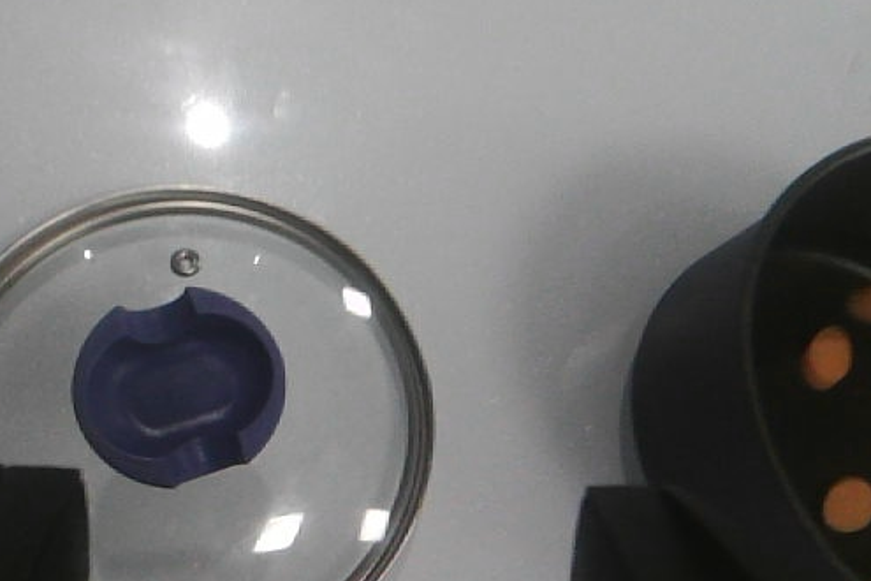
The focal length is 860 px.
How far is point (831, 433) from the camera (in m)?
0.333
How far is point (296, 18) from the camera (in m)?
0.367
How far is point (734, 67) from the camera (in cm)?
38.7
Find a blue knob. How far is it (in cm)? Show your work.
Position in the image: (180, 384)
Opposite edges: (76, 416), (281, 361)
Apparent span = sqrt((281 - 76)^2 + (416 - 361)^2) = 212 px
Real span ≈ 6.1 cm
Depth = focal length * real span / apparent span = 860 * 6.1 / 212 = 24.7 cm
